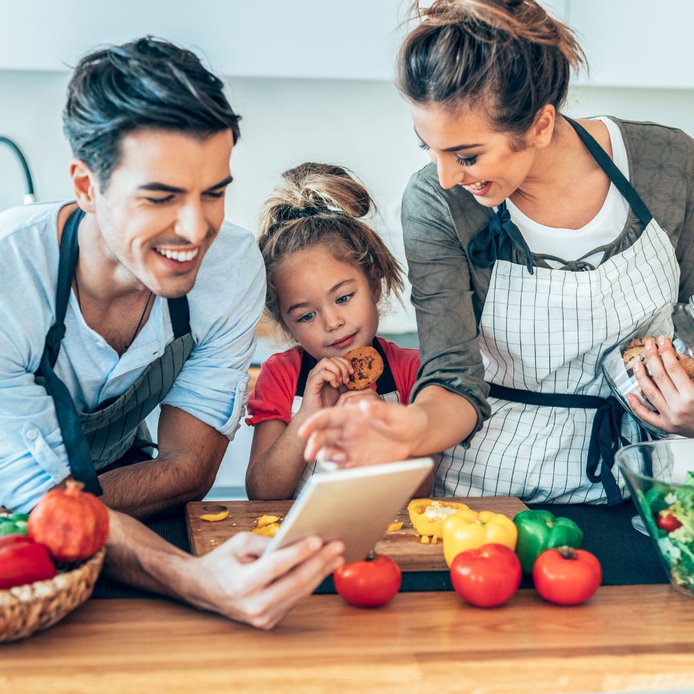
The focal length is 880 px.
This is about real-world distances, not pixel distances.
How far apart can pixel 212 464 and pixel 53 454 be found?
15.8 inches

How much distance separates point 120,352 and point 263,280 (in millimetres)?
325

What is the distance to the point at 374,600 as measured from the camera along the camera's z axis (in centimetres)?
118

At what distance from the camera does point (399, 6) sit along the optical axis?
2453 millimetres

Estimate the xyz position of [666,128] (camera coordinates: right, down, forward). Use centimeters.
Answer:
(65, -45, 179)

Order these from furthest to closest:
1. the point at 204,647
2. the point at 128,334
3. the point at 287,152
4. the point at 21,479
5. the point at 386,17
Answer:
1. the point at 287,152
2. the point at 386,17
3. the point at 128,334
4. the point at 21,479
5. the point at 204,647

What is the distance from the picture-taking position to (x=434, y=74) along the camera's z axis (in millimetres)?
1460

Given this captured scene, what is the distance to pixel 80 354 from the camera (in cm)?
161

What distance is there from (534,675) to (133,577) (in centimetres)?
56

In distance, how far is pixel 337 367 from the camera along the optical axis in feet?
6.08

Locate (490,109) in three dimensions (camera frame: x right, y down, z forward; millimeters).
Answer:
(241, -399, 1471)

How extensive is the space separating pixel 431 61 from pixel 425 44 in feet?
0.14

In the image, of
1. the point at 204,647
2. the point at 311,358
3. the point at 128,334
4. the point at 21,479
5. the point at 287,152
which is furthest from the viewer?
the point at 287,152

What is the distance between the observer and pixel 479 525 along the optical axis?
1.30 metres

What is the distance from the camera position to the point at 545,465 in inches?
68.6

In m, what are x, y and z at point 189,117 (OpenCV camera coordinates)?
(-0.25, -0.36, 1.38)

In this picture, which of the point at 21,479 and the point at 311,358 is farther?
the point at 311,358

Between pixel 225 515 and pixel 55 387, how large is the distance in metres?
0.36

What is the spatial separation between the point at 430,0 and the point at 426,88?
1361mm

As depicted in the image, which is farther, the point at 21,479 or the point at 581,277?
the point at 581,277

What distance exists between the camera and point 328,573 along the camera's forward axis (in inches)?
44.0

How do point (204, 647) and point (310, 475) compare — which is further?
point (310, 475)

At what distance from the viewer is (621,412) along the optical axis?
1740 mm
